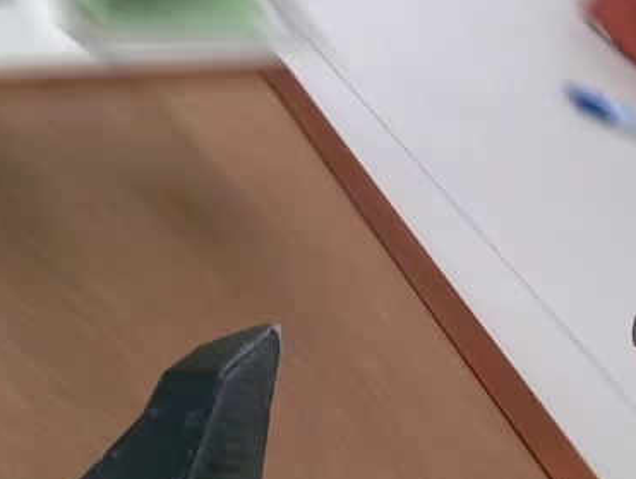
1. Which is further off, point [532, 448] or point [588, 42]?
point [588, 42]
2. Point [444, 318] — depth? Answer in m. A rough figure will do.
0.29 meters
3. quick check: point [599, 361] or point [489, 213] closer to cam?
point [599, 361]
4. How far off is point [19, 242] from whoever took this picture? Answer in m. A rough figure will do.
0.28 meters
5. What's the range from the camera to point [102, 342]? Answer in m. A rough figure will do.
0.25 meters
